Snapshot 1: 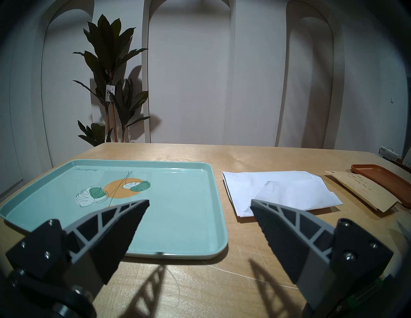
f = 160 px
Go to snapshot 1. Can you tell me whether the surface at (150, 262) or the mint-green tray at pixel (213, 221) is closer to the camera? The surface at (150, 262) is the nearer one.
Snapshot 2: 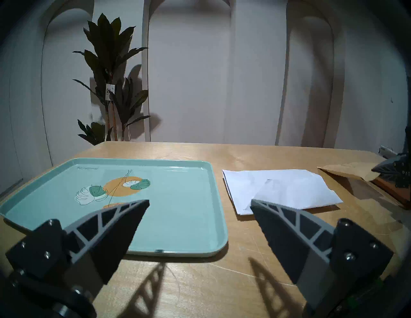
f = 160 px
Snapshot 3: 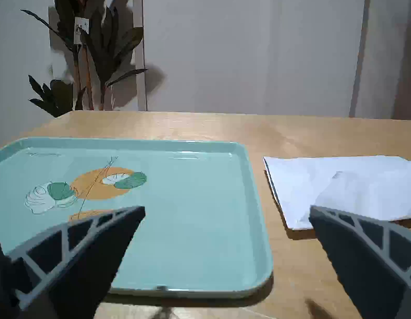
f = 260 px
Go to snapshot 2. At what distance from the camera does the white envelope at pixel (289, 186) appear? The white envelope at pixel (289, 186) sits about 8.9 in away.
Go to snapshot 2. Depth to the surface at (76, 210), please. Maybe 7.7 in.
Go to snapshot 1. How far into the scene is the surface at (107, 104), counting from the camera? About 46.3 in from the camera.
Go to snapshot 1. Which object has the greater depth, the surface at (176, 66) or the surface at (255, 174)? The surface at (176, 66) sits farther back.
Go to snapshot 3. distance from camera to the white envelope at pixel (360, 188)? I'd say 8.3 in.
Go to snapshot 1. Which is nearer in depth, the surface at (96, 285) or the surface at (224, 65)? That would be the surface at (96, 285).
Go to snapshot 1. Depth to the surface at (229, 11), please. About 51.4 in.
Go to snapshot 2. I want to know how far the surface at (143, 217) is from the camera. Depth: 7.8 in.
